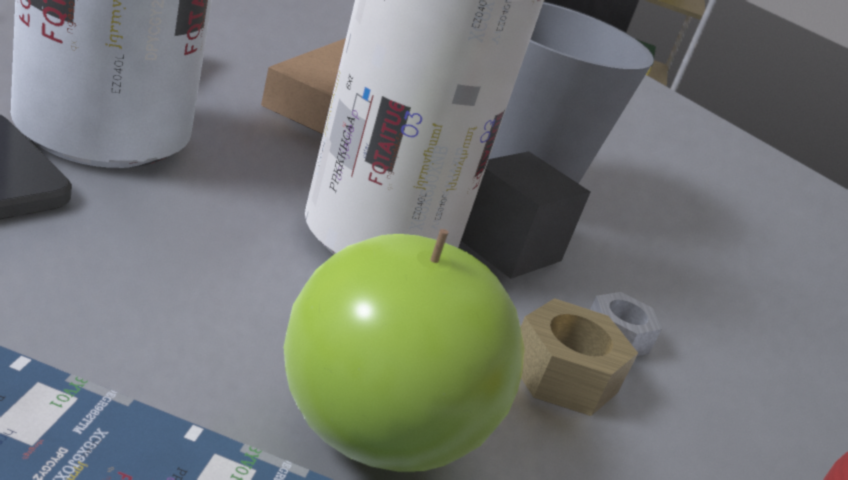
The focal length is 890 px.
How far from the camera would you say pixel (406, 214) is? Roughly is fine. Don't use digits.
Three hundred forty-five millimetres
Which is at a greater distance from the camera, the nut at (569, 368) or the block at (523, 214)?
The block
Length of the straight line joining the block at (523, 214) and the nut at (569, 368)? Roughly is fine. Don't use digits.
Eighty-six millimetres
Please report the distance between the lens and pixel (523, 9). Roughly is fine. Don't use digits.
Three hundred fourteen millimetres
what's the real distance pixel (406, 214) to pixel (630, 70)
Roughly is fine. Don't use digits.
One hundred thirty-eight millimetres
